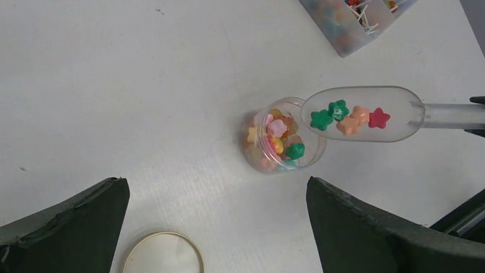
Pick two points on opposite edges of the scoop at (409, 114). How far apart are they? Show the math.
Physical span ≈ 4.5 cm
Edges: (409, 91), (409, 136)
Span in the image = 136 - 91 = 45 px
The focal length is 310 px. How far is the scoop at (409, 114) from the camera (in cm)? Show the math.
Depth = focal length × physical span / span in the image = 310 × 4.5 / 45 = 31.0 cm
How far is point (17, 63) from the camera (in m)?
0.317
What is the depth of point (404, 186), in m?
0.471
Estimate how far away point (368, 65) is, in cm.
48.8
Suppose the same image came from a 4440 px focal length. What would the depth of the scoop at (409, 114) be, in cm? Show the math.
Depth = focal length × physical span / span in the image = 4440 × 4.5 / 45 = 444.0 cm
